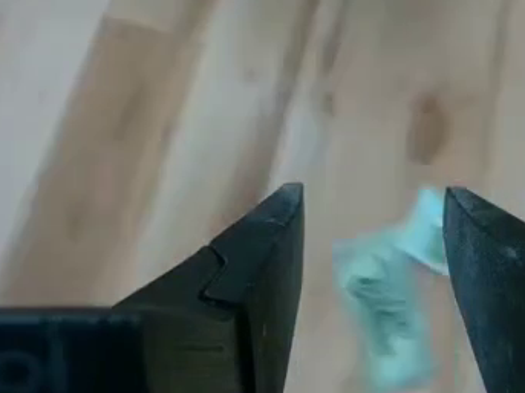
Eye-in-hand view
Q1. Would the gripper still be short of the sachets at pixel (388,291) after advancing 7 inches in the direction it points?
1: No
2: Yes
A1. 1: No

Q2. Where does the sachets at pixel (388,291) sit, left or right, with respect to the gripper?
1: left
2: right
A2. 2: right

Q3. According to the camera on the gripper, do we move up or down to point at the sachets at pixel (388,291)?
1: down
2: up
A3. 1: down

